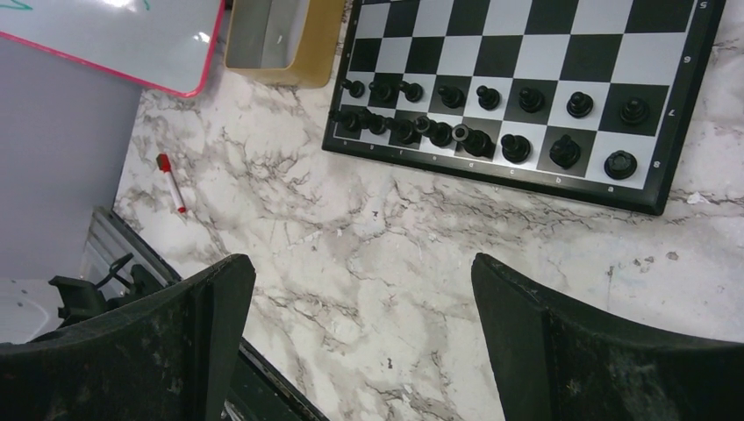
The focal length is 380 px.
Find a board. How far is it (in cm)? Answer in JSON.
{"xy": [616, 50], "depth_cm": 24.4}
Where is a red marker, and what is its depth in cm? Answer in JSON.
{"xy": [163, 162], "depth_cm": 56.4}
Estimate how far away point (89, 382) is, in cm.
6.5
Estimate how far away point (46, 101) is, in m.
0.585
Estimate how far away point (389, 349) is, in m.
0.346
